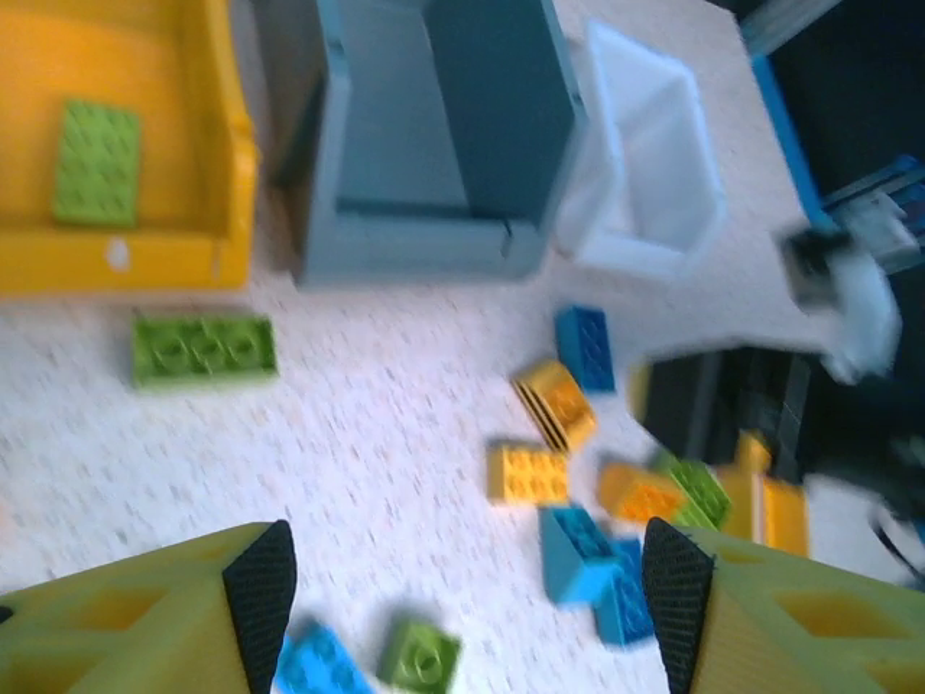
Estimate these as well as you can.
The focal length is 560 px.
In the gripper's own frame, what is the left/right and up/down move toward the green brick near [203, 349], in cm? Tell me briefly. Move the gripper 12.9 cm left and 5.1 cm down.
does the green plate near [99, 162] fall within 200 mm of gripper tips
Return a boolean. false
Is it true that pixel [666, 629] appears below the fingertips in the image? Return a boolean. True.
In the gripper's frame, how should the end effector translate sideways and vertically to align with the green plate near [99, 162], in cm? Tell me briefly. You'd move 17.9 cm left and 3.0 cm up.
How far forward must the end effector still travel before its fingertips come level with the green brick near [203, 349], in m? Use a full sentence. Along where the gripper points, the separation between its tips and the green brick near [203, 349] is 0.169 m.
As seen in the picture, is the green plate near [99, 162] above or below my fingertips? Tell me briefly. In the picture, the green plate near [99, 162] is above the fingertips.
